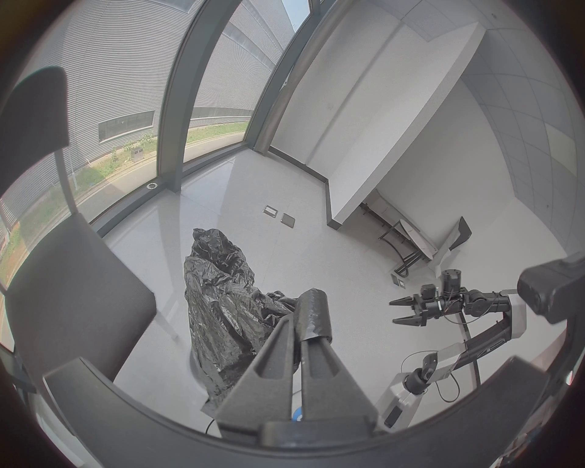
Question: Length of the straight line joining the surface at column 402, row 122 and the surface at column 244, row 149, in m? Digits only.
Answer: 1.87

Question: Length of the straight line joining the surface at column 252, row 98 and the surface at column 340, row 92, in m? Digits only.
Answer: 1.19

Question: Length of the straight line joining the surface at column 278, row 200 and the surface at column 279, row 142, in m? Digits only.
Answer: 1.33

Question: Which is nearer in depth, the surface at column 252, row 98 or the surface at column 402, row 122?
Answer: surface at column 402, row 122

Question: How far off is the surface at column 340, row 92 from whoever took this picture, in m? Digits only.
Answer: 1.64

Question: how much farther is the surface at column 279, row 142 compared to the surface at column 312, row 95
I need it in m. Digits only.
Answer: 0.50

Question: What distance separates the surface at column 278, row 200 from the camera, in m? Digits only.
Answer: 1.48

